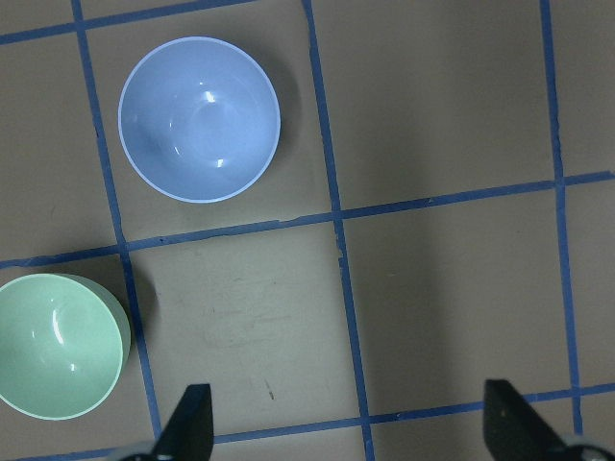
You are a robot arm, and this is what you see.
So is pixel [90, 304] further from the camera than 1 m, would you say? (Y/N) N
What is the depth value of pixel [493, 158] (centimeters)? 47.4 cm
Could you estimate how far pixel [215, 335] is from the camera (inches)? 19.9 in
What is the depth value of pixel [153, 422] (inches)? 20.4 in
